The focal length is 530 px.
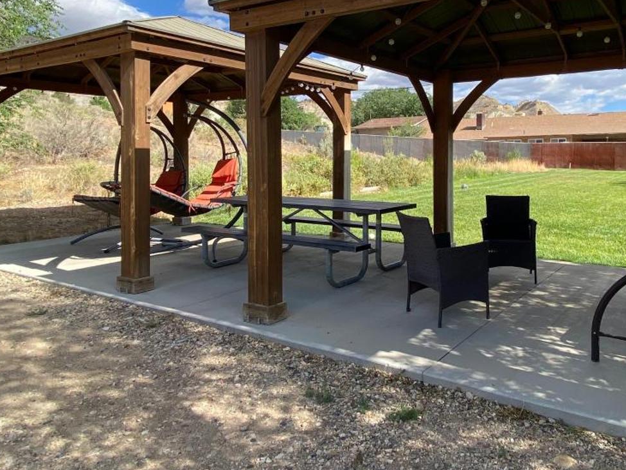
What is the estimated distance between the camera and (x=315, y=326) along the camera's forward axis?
4228 mm

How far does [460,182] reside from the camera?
1703 centimetres

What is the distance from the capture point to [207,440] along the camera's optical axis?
2.88m

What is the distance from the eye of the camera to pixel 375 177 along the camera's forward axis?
51.8 ft

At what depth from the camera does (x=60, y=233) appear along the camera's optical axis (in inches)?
367

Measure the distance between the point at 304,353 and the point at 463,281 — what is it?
1275mm

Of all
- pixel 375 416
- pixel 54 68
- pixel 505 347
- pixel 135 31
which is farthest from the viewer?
pixel 54 68

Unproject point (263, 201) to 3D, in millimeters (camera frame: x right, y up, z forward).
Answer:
(-340, 282, 4221)

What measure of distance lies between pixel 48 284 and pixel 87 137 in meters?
15.1

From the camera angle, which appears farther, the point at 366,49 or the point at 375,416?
the point at 366,49

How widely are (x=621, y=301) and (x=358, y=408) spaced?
8.76ft

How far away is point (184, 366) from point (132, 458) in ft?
3.51

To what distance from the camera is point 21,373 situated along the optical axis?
12.8 ft

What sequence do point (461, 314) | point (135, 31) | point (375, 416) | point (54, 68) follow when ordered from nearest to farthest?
point (375, 416), point (461, 314), point (135, 31), point (54, 68)

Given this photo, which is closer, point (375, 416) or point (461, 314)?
point (375, 416)

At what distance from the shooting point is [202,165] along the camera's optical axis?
55.2 feet

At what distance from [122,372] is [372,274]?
2.80 metres

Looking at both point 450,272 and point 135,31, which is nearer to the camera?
point 450,272

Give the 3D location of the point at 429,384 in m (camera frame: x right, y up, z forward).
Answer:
(0.73, -0.88, 3.23)

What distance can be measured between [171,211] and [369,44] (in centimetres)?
356

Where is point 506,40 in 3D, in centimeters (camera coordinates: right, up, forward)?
(209, 209, 522)

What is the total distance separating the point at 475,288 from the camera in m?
4.00

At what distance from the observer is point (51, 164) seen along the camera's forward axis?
17.8m
